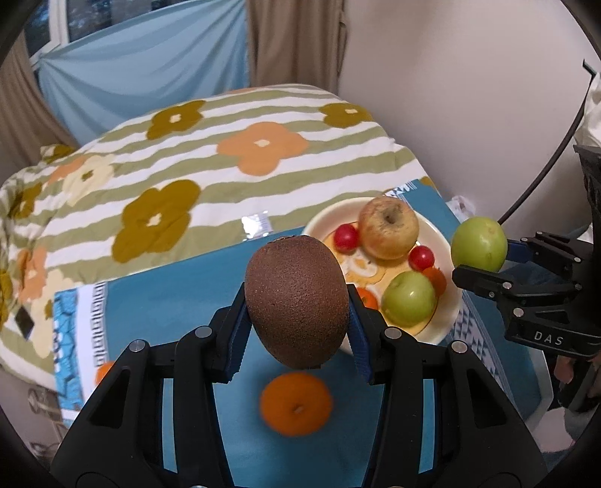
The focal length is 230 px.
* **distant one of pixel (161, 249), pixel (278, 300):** pixel (161, 249)
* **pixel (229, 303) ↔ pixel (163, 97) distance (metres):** 1.365
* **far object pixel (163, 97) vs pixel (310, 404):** pixel (163, 97)
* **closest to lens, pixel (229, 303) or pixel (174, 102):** pixel (229, 303)
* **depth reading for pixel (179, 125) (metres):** 0.775
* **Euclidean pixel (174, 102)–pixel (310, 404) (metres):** 1.496
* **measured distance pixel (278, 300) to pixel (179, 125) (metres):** 0.948
